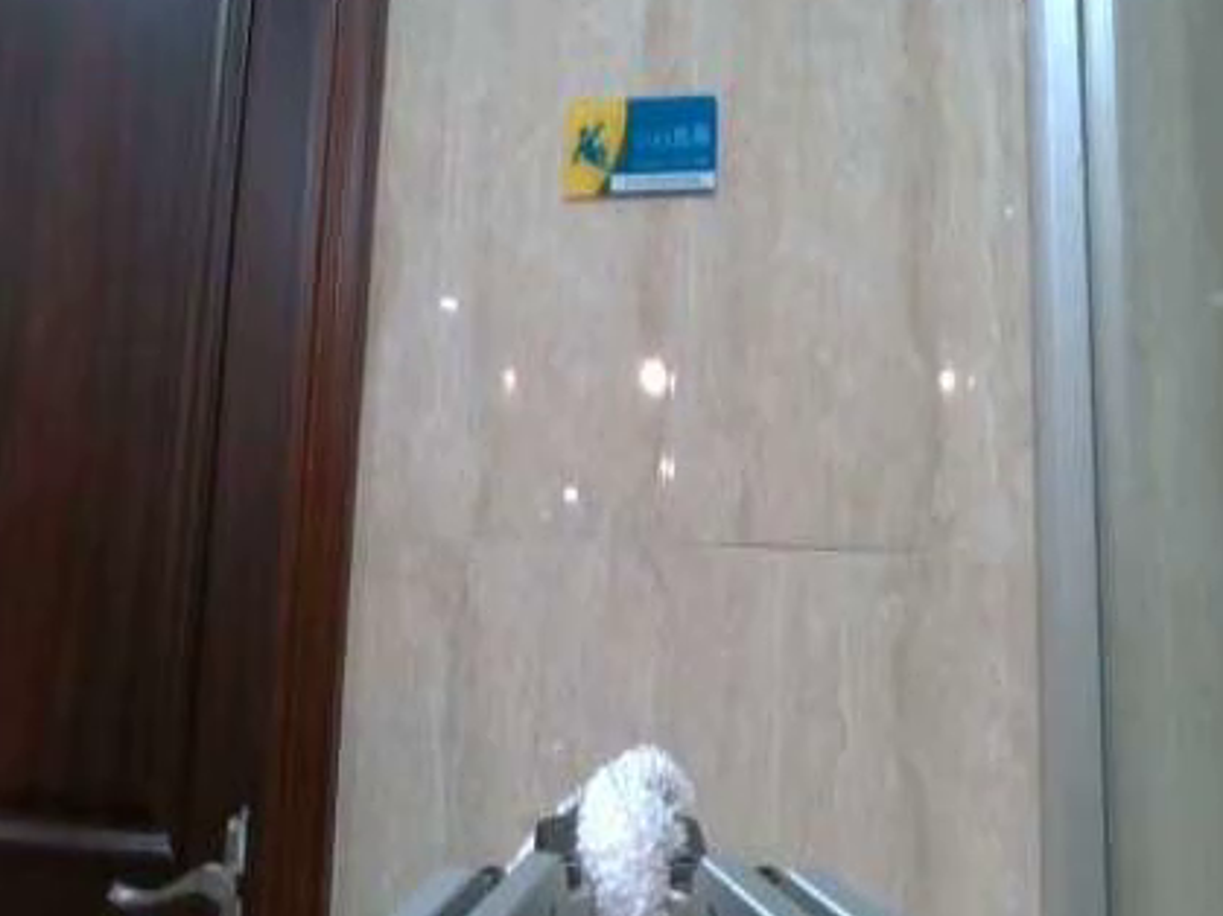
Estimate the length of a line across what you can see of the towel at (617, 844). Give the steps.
Actual size ≈ 2.1 cm
Edge pixels: (575, 841), (677, 849)
Size in the image = √((677 - 575)² + (849 - 841)²) = 102 px
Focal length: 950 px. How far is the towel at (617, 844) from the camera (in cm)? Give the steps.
Depth = focal length × actual size / size in the image = 950 × 2.1 / 102 = 19.6 cm
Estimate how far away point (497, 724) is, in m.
0.720
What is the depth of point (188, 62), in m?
0.951
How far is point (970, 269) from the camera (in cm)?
71.4
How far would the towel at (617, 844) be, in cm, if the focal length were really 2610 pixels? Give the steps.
Depth = focal length × actual size / size in the image = 2610 × 2.1 / 102 = 53.7 cm
